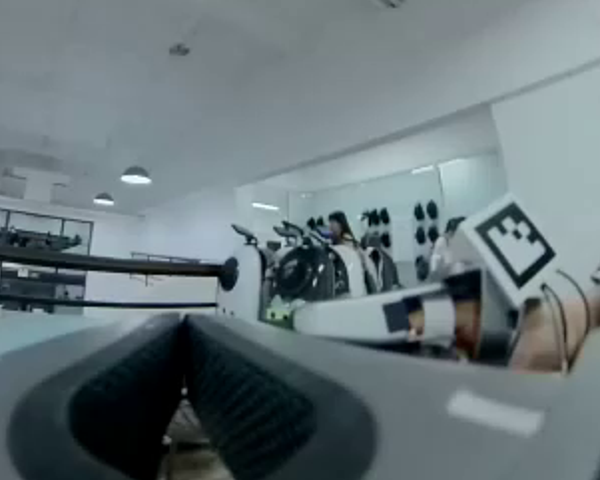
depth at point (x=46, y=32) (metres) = 2.10
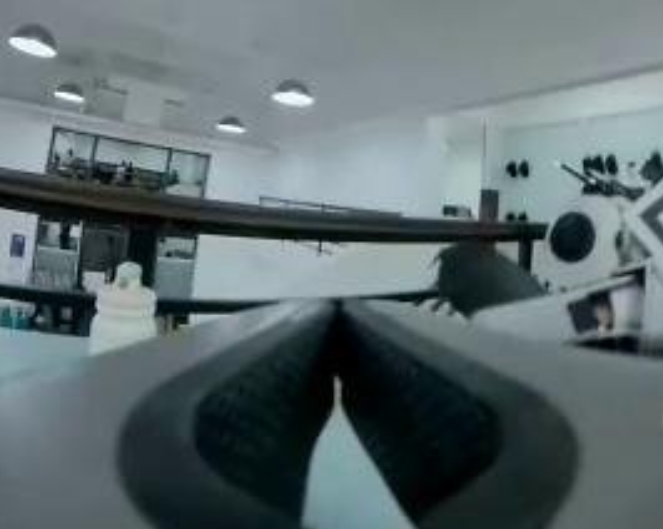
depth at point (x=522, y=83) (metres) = 2.99
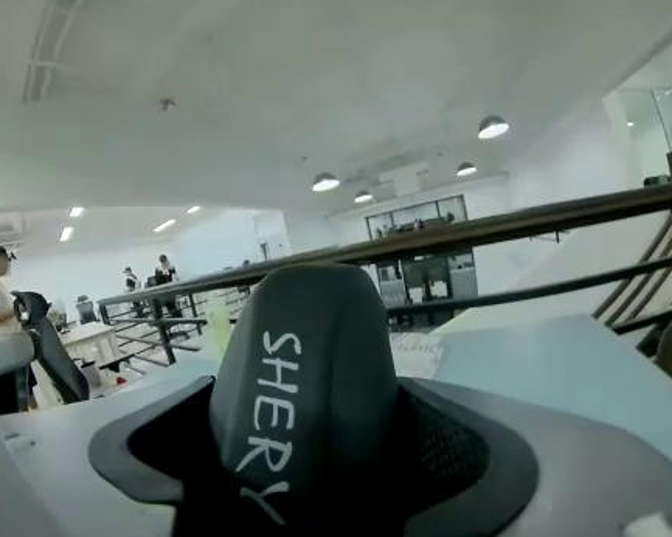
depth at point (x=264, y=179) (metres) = 4.58
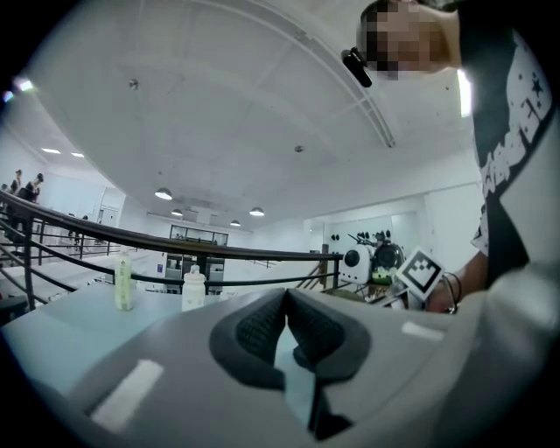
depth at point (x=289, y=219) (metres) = 5.06
